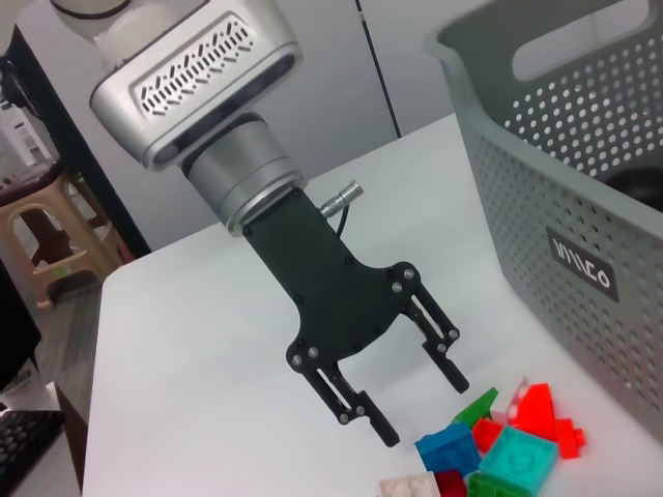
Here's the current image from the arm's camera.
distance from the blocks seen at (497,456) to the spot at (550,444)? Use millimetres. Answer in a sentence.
The spot at (550,444) lies at a distance from the blocks seen at (497,456) of about 29 mm.
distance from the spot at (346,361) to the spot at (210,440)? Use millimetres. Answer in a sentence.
The spot at (210,440) lies at a distance from the spot at (346,361) of about 114 mm.
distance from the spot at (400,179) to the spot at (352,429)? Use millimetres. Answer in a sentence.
The spot at (352,429) lies at a distance from the spot at (400,179) of about 336 mm.
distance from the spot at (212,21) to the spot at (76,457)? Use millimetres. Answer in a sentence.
The spot at (76,457) lies at a distance from the spot at (212,21) of about 733 mm.
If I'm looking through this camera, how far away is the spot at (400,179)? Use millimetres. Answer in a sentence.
The spot at (400,179) sits 684 mm from the camera.
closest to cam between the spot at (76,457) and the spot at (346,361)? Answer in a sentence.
The nearer to the camera, of the spot at (76,457) and the spot at (346,361), is the spot at (346,361).
